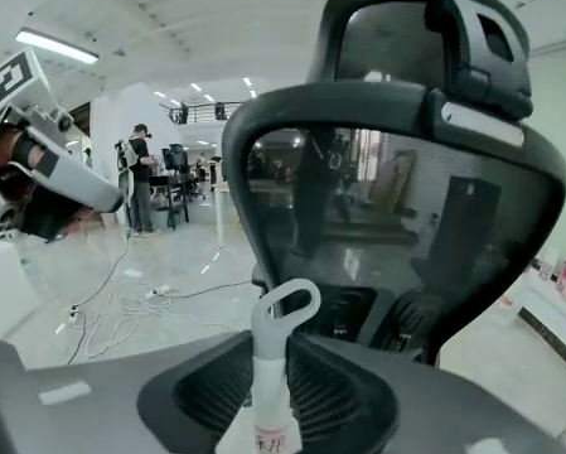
Query: dist point (276, 259) to point (262, 283)?
1. 0.15 m
2. 0.29 m
3. 0.08 m
4. 0.04 m
Result: 2
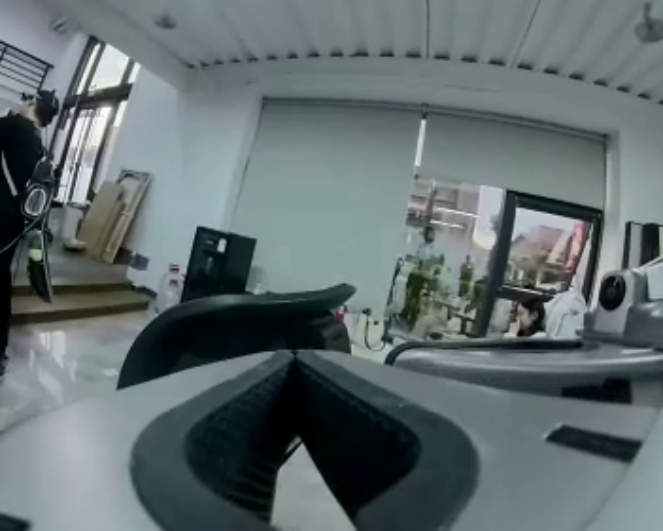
Query: dist point (70, 250) to point (123, 350)?
1. 4.17 m
2. 1.96 m
3. 8.91 m
Result: 2
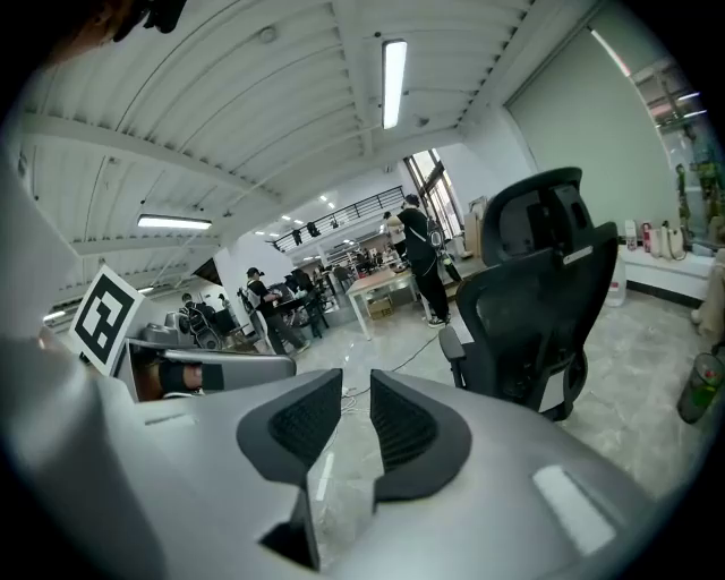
Query: dist point (469, 297) to point (461, 201)?
1. 7.35 m
2. 4.52 m
3. 11.96 m
Result: 2
